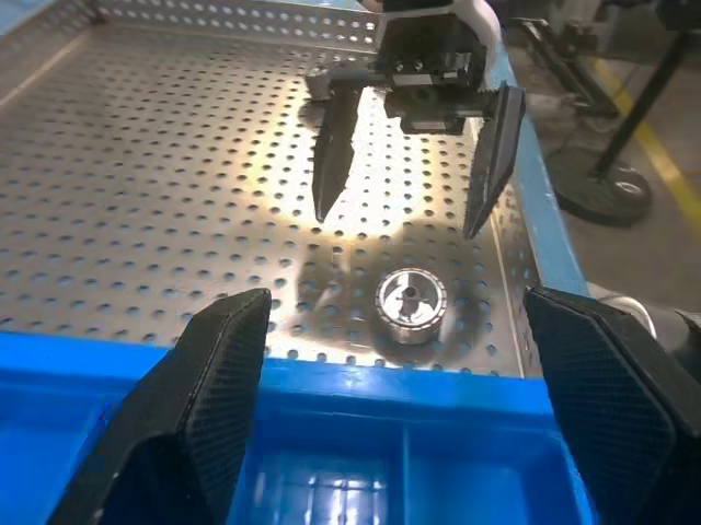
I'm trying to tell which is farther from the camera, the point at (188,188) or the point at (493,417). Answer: The point at (188,188)
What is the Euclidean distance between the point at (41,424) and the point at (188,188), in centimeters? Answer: 17.6 cm
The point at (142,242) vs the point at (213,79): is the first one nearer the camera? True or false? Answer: True
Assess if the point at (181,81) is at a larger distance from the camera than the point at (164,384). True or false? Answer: True
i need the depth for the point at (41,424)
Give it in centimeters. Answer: 16.9 cm
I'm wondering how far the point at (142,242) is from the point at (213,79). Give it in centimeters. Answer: 20.9 cm
